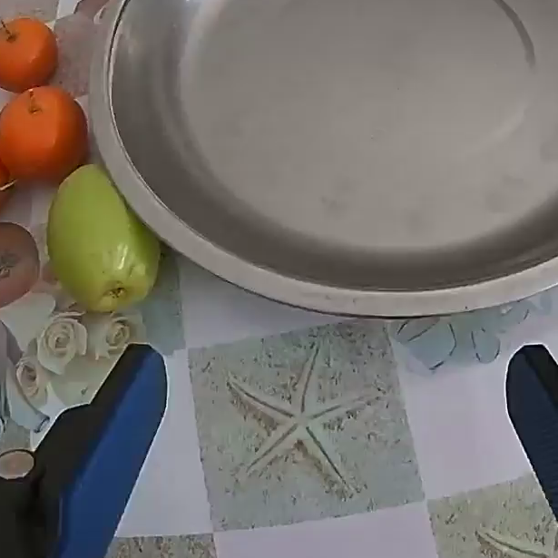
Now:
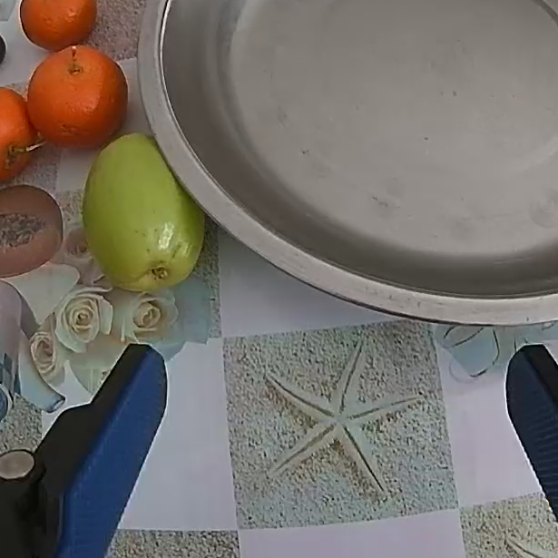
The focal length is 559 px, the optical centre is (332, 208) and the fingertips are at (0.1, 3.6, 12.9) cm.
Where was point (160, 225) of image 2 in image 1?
[114, 248]
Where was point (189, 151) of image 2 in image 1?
[136, 177]
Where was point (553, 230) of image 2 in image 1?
[507, 212]
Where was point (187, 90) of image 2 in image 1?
[136, 117]
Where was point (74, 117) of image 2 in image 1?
[37, 154]
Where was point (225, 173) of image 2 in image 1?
[172, 193]
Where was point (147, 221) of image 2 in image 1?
[101, 245]
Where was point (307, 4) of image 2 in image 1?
[254, 19]
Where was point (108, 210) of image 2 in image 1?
[67, 239]
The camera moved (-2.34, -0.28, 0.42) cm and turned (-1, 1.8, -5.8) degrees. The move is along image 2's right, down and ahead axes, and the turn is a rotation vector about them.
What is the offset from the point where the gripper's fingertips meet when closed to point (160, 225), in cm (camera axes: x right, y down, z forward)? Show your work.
Match in image 1: (114, 248)
Lens distortion: too large to triangulate
Estimated depth ≈ 15.7 cm
Right of the camera ≈ -5.0 cm
Down from the camera ≈ 0.5 cm
Offset = (right, down, depth) − fingertips = (-5.0, 0.5, 15.7) − (0.1, 3.6, 12.9) = (-5.1, -3.1, 2.8) cm
Between the fingers? no
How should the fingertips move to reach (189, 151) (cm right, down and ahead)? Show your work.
Match in image 1: (136, 177)
Lens distortion: too large to triangulate
Estimated depth ≈ 16.5 cm
Right of the camera = (x − centre x) × depth / focal length = (189 − 332) × 16.5 / 559 = -4.2 cm
Down from the camera = (y − centre y) × depth / focal length = (151 − 208) × 16.5 / 559 = -1.7 cm
Offset = (right, down, depth) − fingertips = (-4.2, -1.7, 16.5) − (0.1, 3.6, 12.9) = (-4.3, -5.3, 3.6) cm
Between the fingers? no
